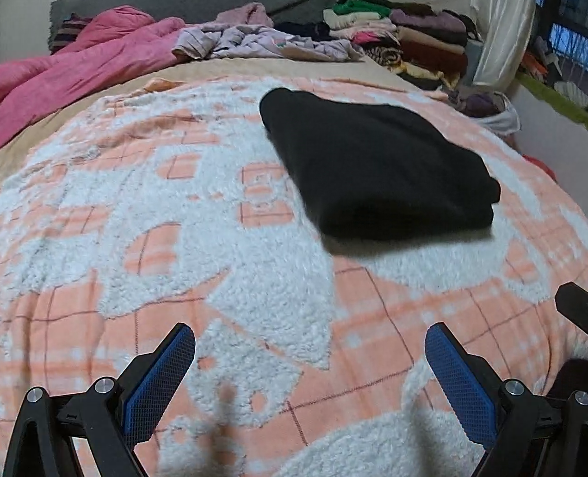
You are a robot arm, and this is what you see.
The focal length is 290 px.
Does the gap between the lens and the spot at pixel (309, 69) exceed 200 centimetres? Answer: No.
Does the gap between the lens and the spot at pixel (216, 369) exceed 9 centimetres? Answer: Yes.
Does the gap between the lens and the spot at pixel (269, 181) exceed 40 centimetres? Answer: No.
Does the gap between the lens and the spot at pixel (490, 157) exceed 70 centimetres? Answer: No.
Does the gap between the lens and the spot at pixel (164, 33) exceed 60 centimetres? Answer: Yes.
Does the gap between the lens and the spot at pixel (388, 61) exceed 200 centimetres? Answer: No.
